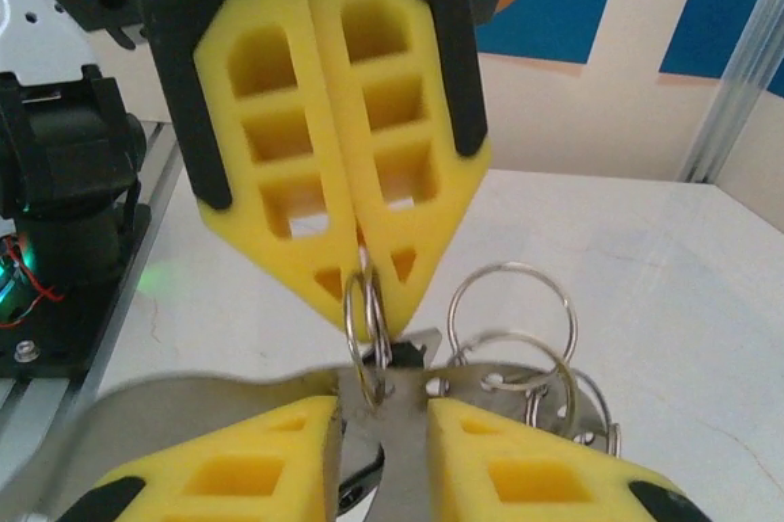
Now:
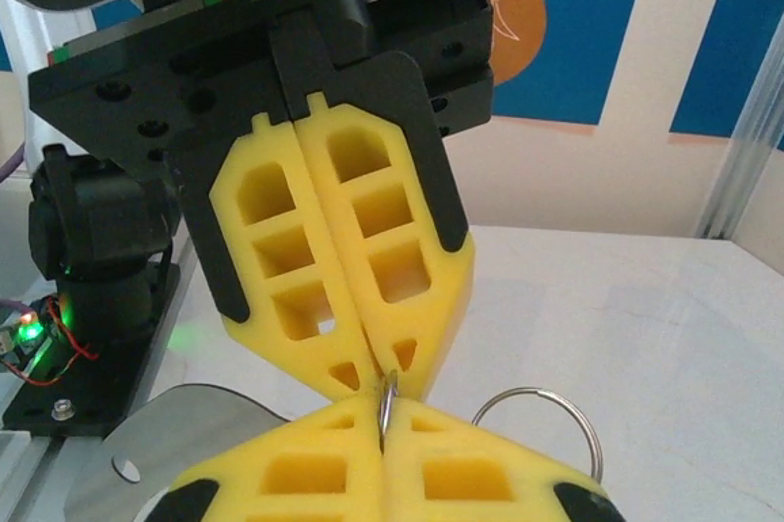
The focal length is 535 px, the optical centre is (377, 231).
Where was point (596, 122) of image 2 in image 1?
[584, 61]
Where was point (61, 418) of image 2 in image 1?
[25, 360]
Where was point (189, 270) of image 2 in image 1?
[161, 206]
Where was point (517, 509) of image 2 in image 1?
on the gripper
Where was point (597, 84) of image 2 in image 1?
[587, 20]
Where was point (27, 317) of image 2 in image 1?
out of view
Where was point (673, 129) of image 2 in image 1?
[663, 69]
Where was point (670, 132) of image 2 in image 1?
[660, 72]
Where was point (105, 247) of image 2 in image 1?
[62, 183]
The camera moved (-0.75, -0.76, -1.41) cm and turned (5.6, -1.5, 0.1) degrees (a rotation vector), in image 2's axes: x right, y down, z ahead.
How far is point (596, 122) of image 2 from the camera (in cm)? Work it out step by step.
Match in image 1: (584, 61)
Lens distortion: small
Corrected for the turn = (584, 61) rotated by (-5.6, 1.5, -0.1) degrees = (594, 115)
Shift in y = 115 - 122 = -7 px, too small to triangulate
Depth by eye ~ 71.3 cm
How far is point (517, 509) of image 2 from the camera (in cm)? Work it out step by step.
Match in image 1: it moves with the camera, so can't triangulate
Depth by eye ~ 6.0 cm
